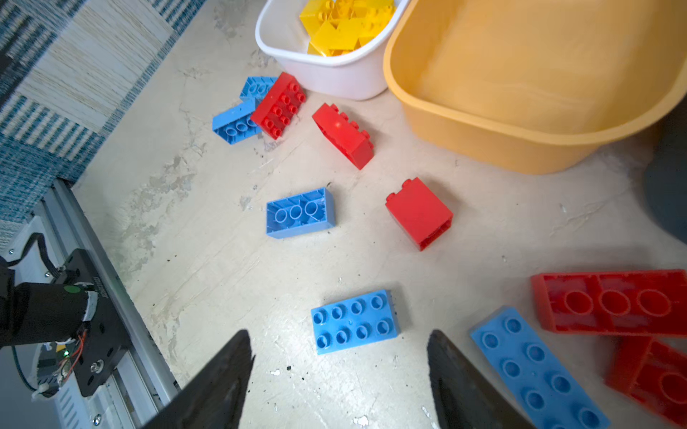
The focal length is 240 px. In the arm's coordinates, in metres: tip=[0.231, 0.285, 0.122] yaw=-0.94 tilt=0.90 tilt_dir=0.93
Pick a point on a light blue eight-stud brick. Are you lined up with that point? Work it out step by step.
Light blue eight-stud brick: at (355, 321)
Going straight down, the gripper lands at: (383, 335)
Error right in the image ~ -0.021 m
Error up in the image ~ 0.008 m
Image right, in the arm's axes = (cos(yaw), sin(yaw)) = (cos(-0.94), sin(-0.94)) = (0.590, -0.808)
Image up, in the arm's axes = (-sin(yaw), cos(yaw)) = (0.808, 0.590)
Move = error right * image right + error up * image up = -0.021 * (0.590, -0.808) + 0.008 * (0.808, 0.590) = (-0.006, 0.022) m
New position = tip + move = (0.231, 0.285) + (-0.006, 0.022) = (0.225, 0.307) m
Length of the move = sqrt((-0.006)**2 + 0.022**2) = 0.023 m
Lined up (within 0.02 m)? 0.023 >= 0.02, so no
